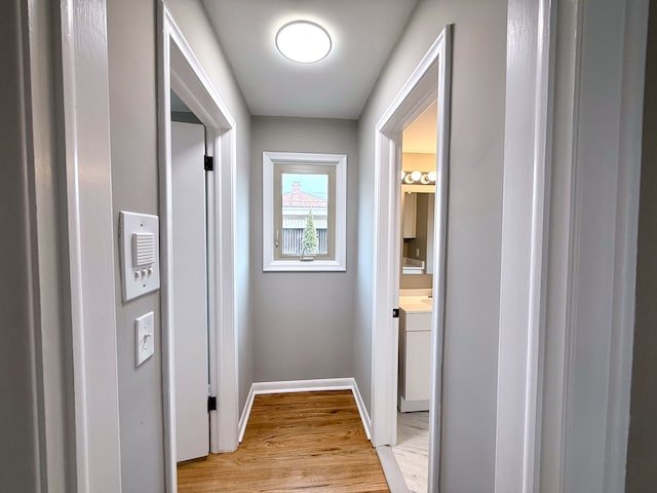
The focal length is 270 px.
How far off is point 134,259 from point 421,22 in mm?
1318

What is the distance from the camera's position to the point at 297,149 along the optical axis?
2297mm

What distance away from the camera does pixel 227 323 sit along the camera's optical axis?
160cm

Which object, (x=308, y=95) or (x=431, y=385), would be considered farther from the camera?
(x=308, y=95)

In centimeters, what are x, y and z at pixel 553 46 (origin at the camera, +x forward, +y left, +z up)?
(45, -37, 33)

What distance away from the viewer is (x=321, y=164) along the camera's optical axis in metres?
2.36

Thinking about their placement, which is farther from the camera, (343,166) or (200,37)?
(343,166)

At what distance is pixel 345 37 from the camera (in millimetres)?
1349

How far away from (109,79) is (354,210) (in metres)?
1.91

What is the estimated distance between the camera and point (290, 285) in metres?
2.36

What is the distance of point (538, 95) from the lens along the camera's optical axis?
469mm

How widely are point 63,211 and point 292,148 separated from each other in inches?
80.6

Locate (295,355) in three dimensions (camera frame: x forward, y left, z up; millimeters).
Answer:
(2402, 293, -960)

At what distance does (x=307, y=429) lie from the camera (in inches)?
75.6

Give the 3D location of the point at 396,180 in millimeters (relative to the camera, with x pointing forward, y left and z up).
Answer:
(1706, -426, 413)

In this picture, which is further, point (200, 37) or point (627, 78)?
point (200, 37)

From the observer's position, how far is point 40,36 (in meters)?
0.37

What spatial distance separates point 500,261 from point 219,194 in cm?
142

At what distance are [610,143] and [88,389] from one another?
0.91m

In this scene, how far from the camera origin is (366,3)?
1147 millimetres

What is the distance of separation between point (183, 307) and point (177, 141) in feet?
3.00

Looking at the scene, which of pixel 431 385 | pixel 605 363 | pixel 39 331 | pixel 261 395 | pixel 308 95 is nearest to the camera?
pixel 39 331

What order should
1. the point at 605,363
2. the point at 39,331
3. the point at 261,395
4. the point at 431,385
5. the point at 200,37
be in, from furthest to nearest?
the point at 261,395 → the point at 200,37 → the point at 431,385 → the point at 605,363 → the point at 39,331
